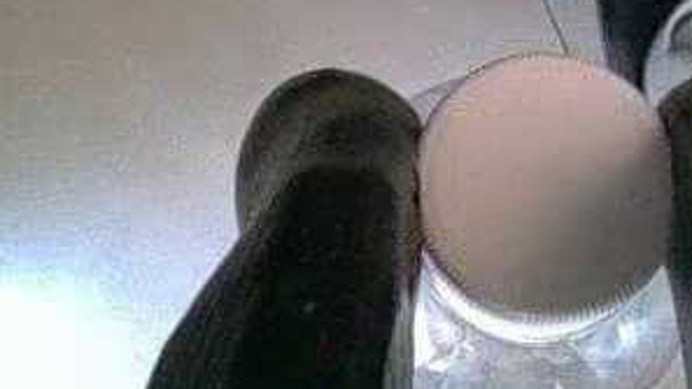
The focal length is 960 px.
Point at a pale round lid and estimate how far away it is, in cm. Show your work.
Pixel: (546, 182)
Edges: (545, 57), (545, 315)
Span in pixels = 315 - 57 = 258 px
Physical span ~ 2.6 cm
Depth = focal length * physical span / span in pixels = 960 * 2.6 / 258 = 9.7 cm
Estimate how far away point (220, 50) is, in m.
0.66
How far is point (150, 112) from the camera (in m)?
0.67
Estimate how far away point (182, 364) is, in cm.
6.2
